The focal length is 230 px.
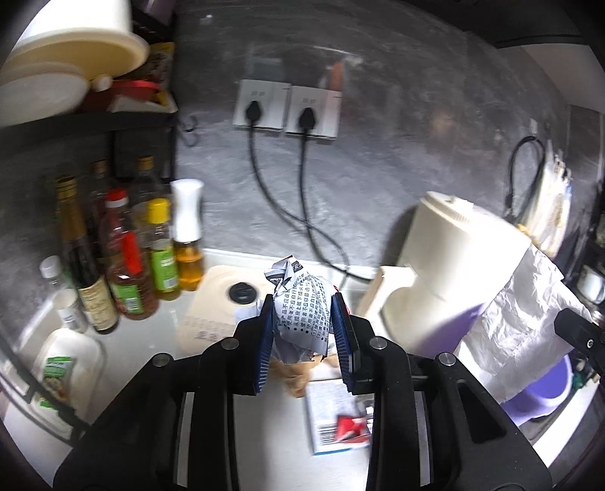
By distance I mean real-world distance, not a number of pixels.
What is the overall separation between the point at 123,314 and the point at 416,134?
2.065ft

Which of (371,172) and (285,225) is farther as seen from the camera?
(285,225)

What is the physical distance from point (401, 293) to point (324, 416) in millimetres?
240

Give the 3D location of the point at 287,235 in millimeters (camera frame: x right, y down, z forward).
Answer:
(-28, -14, 461)

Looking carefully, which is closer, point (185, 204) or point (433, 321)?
point (433, 321)

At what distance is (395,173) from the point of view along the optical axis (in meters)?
0.409

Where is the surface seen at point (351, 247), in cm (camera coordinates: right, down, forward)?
(10.6, 1.0, 47.9)

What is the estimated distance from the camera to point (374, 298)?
0.360 metres

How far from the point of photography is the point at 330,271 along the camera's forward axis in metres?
0.490

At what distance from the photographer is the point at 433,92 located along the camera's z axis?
1.082 ft

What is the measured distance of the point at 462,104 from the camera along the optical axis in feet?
1.101

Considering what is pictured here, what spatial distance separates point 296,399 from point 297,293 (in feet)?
0.784

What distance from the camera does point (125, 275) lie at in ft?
0.915

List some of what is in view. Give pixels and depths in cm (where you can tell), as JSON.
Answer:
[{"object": "crumpled wad", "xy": [300, 313], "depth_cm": 10.2}, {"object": "bench", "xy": [264, 445]}]

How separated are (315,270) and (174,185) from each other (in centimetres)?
31.9

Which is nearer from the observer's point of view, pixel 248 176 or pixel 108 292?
pixel 108 292

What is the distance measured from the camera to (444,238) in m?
0.279

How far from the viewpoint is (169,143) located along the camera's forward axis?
34.4 cm
